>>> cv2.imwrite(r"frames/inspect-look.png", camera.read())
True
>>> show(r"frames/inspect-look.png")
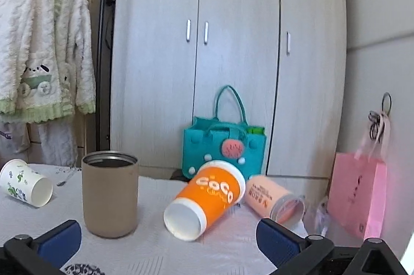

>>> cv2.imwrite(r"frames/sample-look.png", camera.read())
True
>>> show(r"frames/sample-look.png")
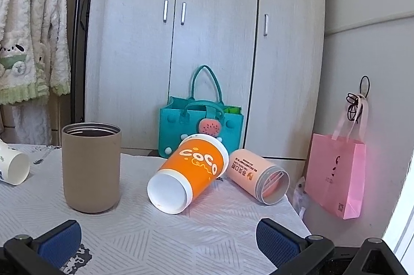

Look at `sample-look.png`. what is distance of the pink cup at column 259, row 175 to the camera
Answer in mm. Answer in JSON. {"result_mm": 385}
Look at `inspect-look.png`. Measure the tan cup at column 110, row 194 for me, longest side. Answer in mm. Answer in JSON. {"result_mm": 119}
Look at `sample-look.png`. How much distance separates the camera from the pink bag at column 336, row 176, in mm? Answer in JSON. {"result_mm": 820}
